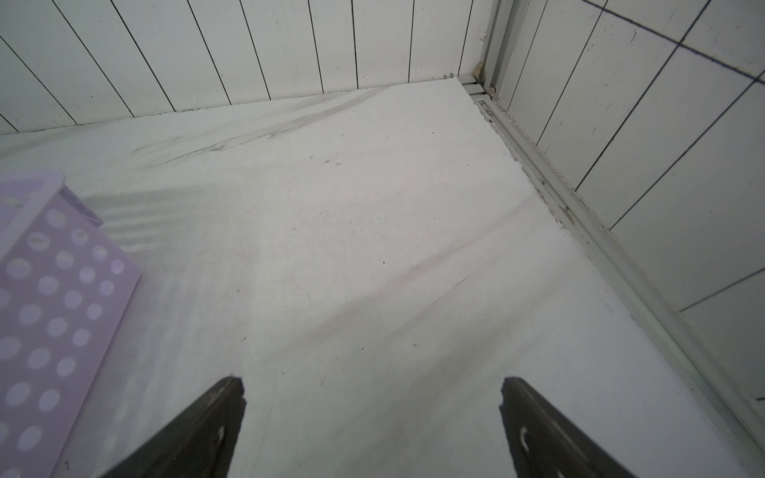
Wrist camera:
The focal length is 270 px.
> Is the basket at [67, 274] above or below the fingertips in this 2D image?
Above.
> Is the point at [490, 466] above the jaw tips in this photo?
No.
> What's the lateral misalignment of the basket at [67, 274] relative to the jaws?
Left: 17.0 centimetres.
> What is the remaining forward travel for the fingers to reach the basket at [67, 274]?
6.1 centimetres.
